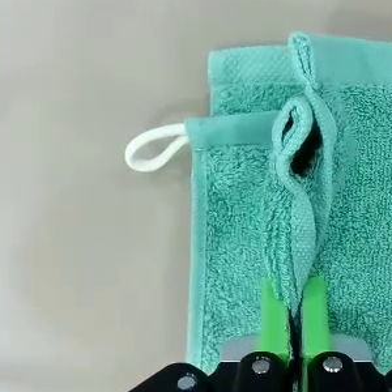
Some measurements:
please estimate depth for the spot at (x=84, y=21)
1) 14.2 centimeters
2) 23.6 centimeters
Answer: 2
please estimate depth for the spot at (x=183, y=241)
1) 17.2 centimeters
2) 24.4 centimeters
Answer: 2
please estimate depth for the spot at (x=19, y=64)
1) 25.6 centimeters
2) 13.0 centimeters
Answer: 1
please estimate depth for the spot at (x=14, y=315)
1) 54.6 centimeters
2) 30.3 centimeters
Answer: 2
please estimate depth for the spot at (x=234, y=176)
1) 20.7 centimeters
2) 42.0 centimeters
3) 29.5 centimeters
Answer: 1
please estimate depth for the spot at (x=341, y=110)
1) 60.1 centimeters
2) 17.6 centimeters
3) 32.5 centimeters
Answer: 2
